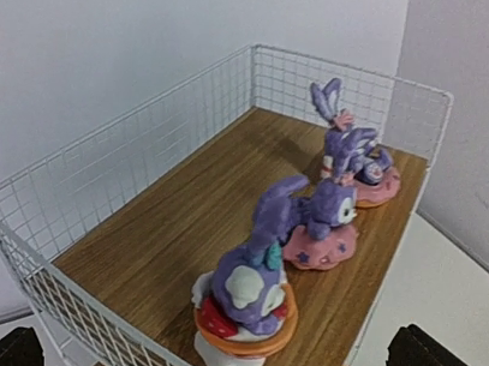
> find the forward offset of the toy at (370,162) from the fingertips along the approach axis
0.196 meters
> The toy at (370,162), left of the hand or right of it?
right
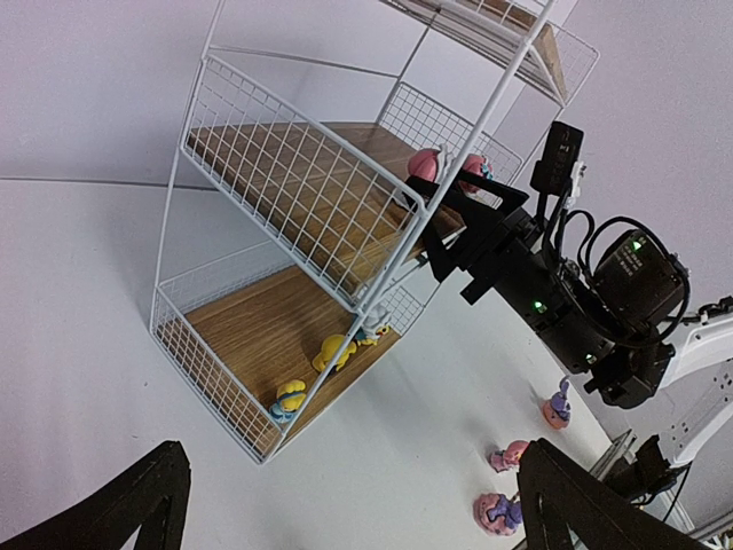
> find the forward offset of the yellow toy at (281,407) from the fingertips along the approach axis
0.226 meters
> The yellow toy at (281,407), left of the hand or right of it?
left
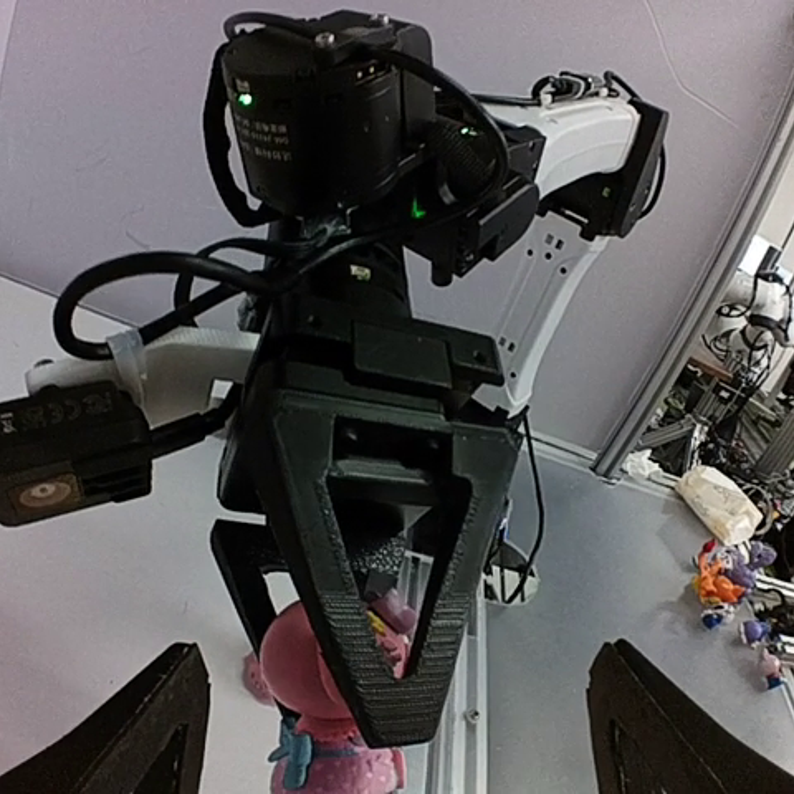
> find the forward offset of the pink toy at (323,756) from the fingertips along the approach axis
0.007 meters
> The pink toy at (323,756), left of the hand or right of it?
left
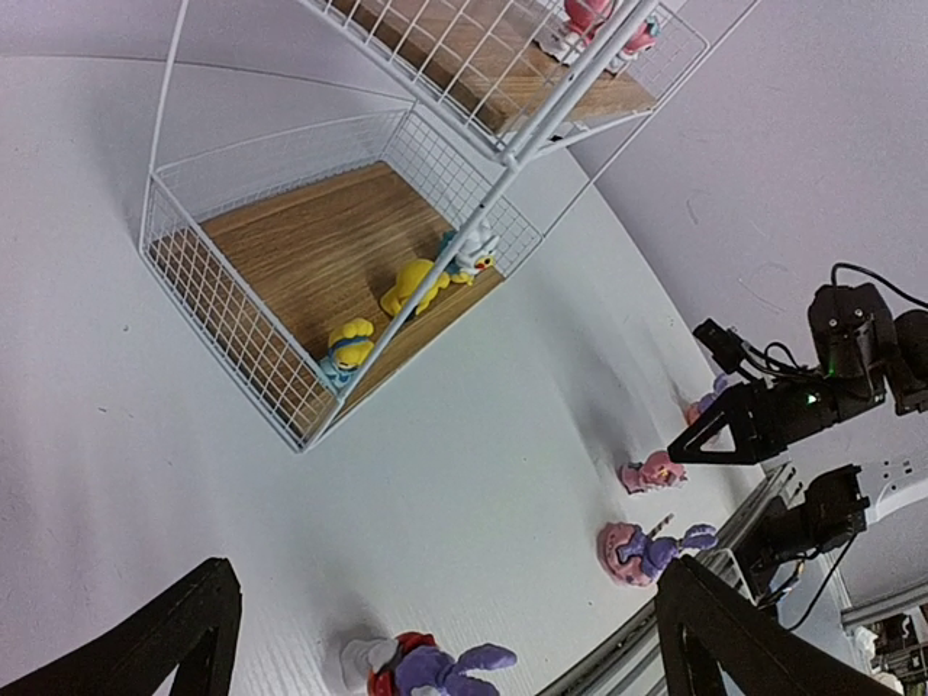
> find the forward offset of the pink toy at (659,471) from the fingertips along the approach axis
0.271 meters
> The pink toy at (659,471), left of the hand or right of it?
right
